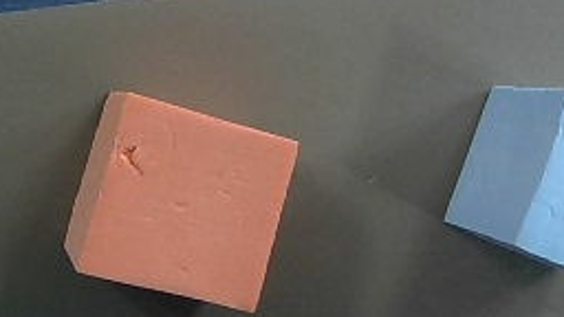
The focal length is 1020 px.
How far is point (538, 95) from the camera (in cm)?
39.9
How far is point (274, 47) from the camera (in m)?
0.412
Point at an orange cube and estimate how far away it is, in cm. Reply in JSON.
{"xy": [179, 201], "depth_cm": 34.0}
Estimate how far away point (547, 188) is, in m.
0.375
